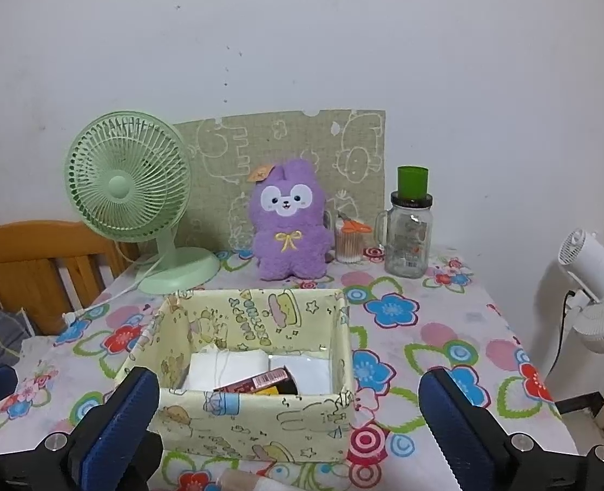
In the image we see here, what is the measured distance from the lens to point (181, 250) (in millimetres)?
676

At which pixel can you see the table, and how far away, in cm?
[453,341], 40.1 cm

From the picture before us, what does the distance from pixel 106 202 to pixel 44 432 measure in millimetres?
341

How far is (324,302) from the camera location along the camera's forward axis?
355 mm

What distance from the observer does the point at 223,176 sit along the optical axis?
664 mm

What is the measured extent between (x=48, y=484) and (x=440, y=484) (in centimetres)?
29.7

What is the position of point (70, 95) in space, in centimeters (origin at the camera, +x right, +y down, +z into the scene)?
(-53.3, -37.1, 58.7)

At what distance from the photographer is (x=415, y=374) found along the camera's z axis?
354 mm

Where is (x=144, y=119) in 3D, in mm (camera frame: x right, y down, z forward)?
(-224, -187, 421)

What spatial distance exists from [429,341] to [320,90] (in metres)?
0.478

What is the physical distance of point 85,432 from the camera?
63 mm

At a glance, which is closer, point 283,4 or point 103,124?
point 103,124

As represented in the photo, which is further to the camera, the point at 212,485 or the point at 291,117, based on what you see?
the point at 291,117

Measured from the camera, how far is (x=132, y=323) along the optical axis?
1.561 feet

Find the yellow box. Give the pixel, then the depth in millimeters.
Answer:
[253, 427], 229 millimeters

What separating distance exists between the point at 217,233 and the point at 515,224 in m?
0.680

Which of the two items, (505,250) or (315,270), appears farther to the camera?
(505,250)

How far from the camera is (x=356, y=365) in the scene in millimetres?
378

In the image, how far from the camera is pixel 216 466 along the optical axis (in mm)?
253
